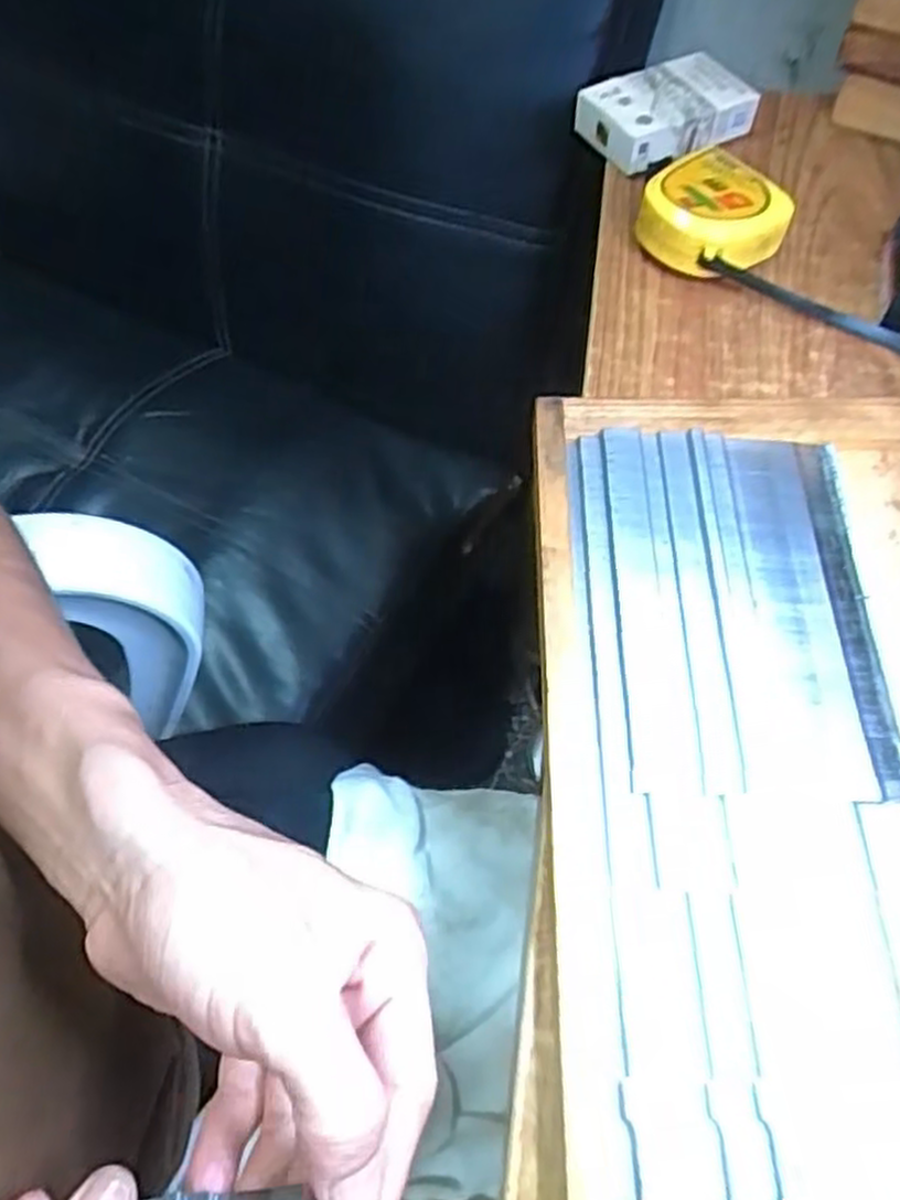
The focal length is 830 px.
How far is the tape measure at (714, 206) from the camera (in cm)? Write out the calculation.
Edge pixels: (637, 214), (794, 213)
Physical span ≈ 8.0 cm
Apparent span = √((794 − 637)² + (214 − 213)²) = 157 px
Depth = focal length × physical span / apparent span = 830 × 8.0 / 157 = 42.3 cm
